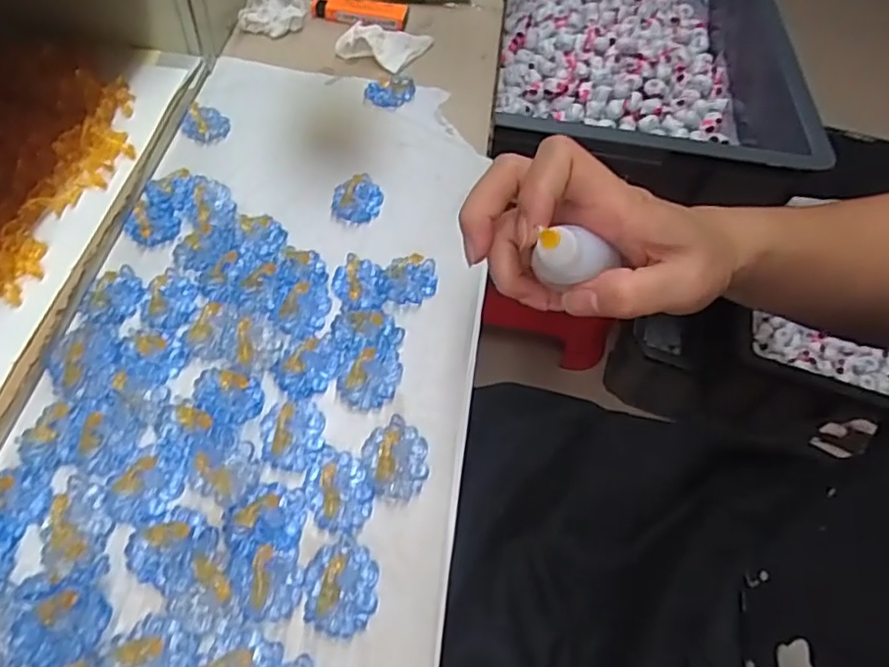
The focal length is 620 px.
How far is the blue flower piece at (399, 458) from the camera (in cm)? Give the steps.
Opposite edges: (394, 414), (394, 500)
Real size ≈ 4.1 cm
Apparent size = 500 − 414 = 86 px
Distance from the camera = focal length × real size / apparent size = 620 × 4.1 / 86 = 29.6 cm
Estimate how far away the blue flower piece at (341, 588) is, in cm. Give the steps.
Opposite edges: (343, 538), (343, 639)
Real size ≈ 4.3 cm
Apparent size = 639 − 538 = 101 px
Distance from the camera = focal length × real size / apparent size = 620 × 4.3 / 101 = 26.4 cm
